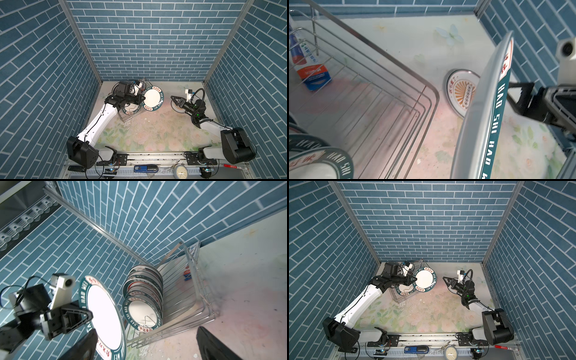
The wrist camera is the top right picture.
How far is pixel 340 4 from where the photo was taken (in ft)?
1.553

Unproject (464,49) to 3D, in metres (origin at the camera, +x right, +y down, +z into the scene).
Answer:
(0.125, -0.134, 0.611)

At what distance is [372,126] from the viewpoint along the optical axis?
1.158ft

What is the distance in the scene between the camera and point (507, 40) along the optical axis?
0.113 meters

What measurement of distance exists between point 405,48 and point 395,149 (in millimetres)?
286

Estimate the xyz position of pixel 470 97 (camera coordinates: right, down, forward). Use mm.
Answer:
(122, 28, 489)

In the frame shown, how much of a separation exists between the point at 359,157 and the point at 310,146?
0.389 ft

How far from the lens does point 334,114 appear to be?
341mm

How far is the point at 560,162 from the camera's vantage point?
51.9 cm

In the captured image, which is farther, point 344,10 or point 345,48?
point 344,10

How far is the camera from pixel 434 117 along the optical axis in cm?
42.0

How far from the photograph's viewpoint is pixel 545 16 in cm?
61.1

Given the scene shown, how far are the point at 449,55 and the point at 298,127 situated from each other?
44.5 cm

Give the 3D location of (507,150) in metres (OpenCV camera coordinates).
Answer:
(0.242, 0.183, 0.456)

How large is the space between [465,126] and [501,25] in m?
0.795

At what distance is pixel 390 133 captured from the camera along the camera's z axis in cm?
35.8

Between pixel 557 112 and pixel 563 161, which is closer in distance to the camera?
pixel 557 112

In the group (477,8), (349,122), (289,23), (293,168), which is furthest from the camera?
(477,8)

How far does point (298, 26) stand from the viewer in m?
0.411

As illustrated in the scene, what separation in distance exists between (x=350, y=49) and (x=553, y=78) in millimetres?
733

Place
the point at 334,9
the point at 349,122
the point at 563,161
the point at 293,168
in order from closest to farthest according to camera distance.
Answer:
the point at 293,168, the point at 349,122, the point at 334,9, the point at 563,161

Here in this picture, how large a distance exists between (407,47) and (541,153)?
57.7 cm

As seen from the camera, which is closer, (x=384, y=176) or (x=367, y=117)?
(x=384, y=176)
